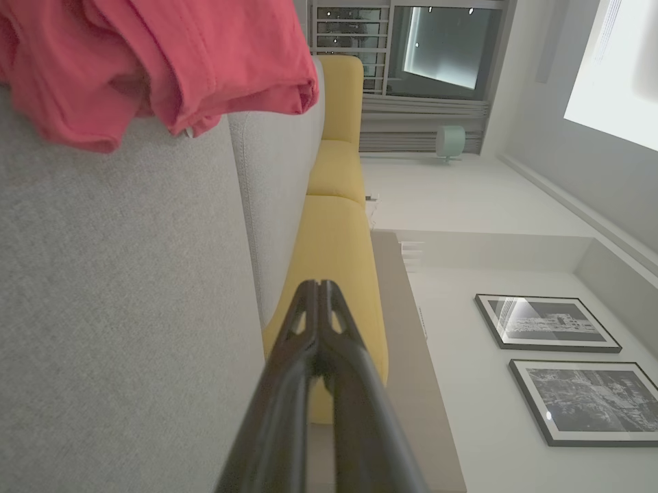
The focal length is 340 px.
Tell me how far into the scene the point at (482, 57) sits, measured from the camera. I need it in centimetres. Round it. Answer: 375
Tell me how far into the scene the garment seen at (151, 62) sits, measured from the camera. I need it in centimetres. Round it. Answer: 12
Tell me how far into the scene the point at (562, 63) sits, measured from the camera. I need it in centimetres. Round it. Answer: 306
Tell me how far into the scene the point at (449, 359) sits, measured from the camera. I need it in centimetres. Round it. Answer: 163
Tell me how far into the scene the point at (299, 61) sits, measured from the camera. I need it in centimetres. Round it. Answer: 18
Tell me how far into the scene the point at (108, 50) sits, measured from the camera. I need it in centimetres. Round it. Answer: 11
